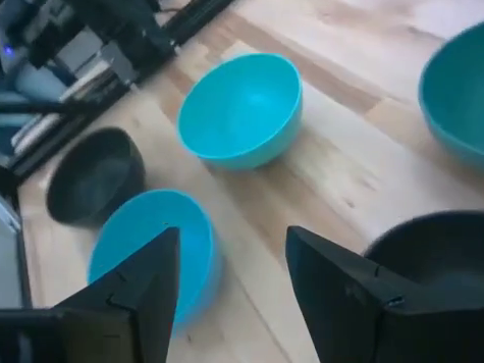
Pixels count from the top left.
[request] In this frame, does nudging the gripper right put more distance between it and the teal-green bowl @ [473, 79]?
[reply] No.
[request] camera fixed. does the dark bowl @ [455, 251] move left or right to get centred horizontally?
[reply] Left.
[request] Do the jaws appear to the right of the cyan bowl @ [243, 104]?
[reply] No.
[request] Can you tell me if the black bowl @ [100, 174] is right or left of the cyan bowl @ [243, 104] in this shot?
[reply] Left.
